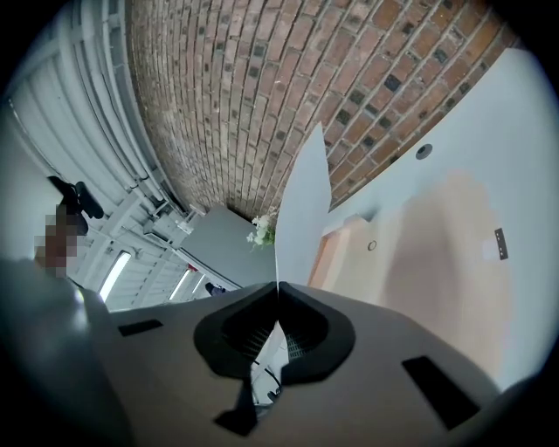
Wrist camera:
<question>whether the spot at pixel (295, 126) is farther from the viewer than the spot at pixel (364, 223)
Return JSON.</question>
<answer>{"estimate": true}</answer>
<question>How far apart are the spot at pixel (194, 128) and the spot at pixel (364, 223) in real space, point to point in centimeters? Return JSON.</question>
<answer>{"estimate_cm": 100.9}</answer>
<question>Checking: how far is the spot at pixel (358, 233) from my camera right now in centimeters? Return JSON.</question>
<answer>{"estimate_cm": 38.2}</answer>
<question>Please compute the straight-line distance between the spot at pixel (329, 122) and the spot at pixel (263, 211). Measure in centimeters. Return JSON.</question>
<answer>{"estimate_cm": 78.6}</answer>
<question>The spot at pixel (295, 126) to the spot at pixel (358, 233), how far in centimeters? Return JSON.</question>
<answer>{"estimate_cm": 44.9}</answer>
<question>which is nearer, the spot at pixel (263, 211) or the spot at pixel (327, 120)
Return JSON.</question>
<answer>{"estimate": "spot at pixel (327, 120)"}</answer>
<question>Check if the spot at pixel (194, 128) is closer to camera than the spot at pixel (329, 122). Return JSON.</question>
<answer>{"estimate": false}</answer>
